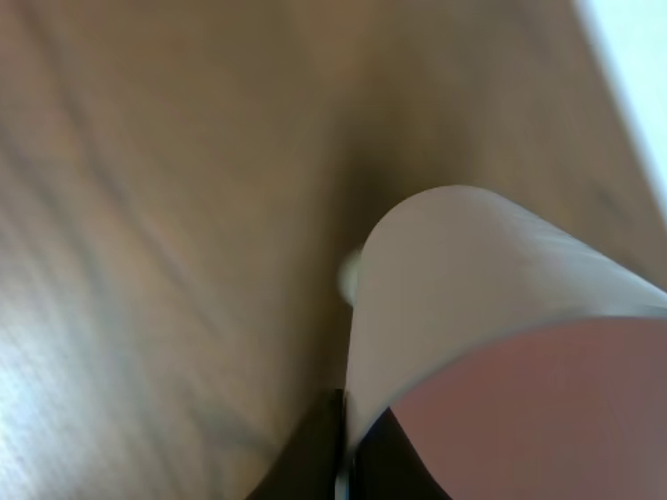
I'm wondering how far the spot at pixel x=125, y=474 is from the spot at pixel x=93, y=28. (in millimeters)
roughly 319 mm
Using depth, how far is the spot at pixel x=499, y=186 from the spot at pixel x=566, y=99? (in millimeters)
I get 147 mm.
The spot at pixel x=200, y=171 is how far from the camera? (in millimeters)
Depth: 347 mm.
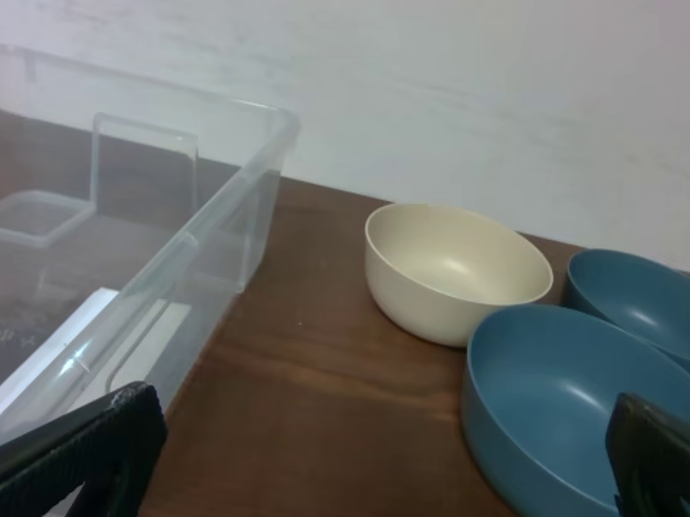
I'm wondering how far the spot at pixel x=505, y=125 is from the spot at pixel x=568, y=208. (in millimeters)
roughly 141 mm
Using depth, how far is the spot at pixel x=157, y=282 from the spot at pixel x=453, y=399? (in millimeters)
I get 230 mm.
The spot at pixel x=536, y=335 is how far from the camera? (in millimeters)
Depth: 339 mm.
